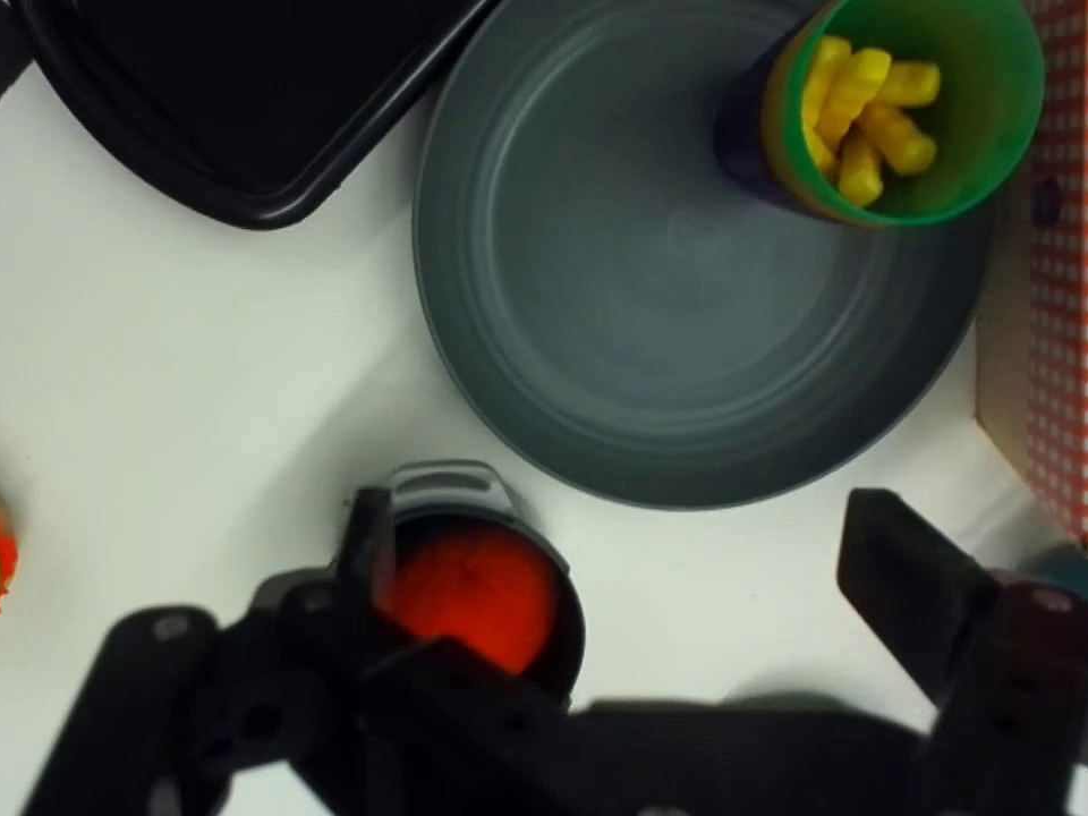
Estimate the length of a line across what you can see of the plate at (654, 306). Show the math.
Real span ≈ 25.7 cm
Opposite edges: (414, 255), (987, 255)
Apparent span = 987 − 414 = 573 px
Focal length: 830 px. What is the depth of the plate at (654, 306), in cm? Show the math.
Distance from the camera = focal length × real span ÷ apparent span = 830 × 25.7 ÷ 573 = 37.2 cm
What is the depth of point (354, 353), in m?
0.40
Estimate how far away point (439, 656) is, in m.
0.10
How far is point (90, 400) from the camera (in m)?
0.40
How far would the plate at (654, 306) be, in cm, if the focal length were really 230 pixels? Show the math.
Distance from the camera = focal length × real span ÷ apparent span = 230 × 25.7 ÷ 573 = 10.3 cm
